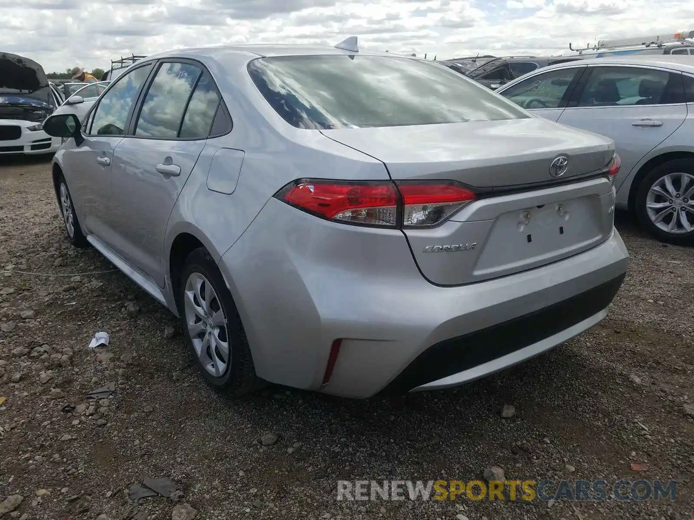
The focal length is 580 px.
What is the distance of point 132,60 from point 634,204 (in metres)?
15.2

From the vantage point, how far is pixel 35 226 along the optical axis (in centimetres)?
577

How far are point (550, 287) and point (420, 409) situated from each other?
0.83 m

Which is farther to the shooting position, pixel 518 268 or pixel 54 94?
pixel 54 94

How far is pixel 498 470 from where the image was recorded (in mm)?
2191

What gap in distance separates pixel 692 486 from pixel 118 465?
216 cm

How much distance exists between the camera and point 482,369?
209 centimetres

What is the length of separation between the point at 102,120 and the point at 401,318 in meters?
2.88

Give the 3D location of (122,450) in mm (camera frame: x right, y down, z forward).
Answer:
(-918, 780, 2359)

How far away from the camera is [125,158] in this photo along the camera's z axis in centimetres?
321

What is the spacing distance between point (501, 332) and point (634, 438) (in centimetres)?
84

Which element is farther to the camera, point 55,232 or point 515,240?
point 55,232

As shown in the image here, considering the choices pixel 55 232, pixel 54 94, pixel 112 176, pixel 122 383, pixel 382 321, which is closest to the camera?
pixel 382 321

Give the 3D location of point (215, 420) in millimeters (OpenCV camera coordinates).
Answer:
(-577, 706, 2533)

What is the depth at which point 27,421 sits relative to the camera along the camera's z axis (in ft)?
8.42

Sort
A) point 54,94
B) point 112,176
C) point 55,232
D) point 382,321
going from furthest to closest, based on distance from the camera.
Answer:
point 54,94 > point 55,232 > point 112,176 > point 382,321

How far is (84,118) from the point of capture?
13.7 ft

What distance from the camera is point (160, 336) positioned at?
335 cm

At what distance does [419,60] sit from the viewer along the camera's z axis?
3.23 meters

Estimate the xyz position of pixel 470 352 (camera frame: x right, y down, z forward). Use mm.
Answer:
(432, 322, 2018)

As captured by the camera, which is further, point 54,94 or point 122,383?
point 54,94

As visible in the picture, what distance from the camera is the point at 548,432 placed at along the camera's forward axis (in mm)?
2414

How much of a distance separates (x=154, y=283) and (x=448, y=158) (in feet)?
6.29
